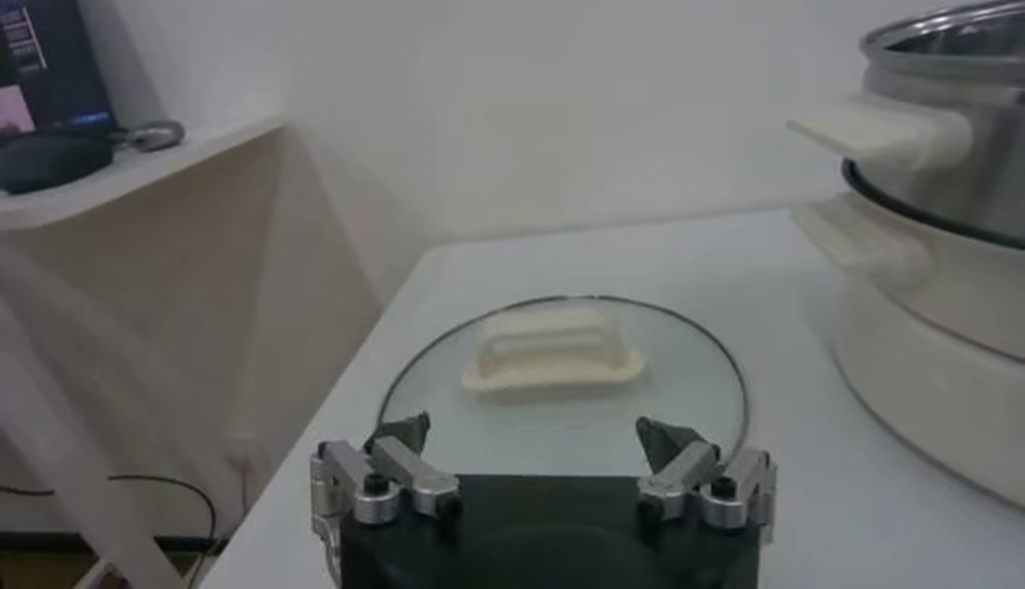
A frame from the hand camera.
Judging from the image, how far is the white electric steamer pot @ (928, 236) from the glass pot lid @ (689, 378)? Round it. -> That's roughly 8 inches.
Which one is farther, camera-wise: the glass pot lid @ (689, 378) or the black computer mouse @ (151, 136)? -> The black computer mouse lies farther out.
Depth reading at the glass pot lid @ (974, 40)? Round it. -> Looks like 13 inches.
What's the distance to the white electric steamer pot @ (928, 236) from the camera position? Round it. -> Close to 10 inches.
